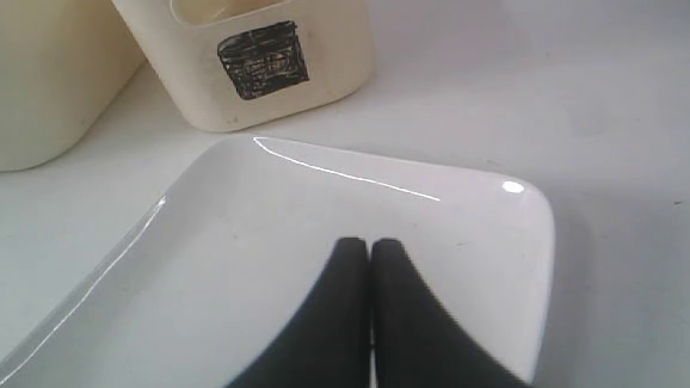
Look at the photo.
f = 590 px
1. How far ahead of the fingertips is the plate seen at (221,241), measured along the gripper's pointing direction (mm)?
Around 220 millimetres to go.
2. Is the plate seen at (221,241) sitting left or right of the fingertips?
It's left for the plate seen at (221,241).
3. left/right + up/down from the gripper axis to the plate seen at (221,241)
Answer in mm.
It's 85 millimetres left and 127 millimetres down.
